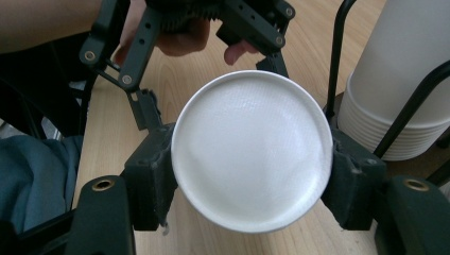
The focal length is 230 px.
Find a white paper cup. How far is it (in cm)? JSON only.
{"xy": [252, 140], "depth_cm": 8.2}
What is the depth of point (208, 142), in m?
0.08
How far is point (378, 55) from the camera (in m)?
0.15
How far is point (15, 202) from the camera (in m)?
0.24
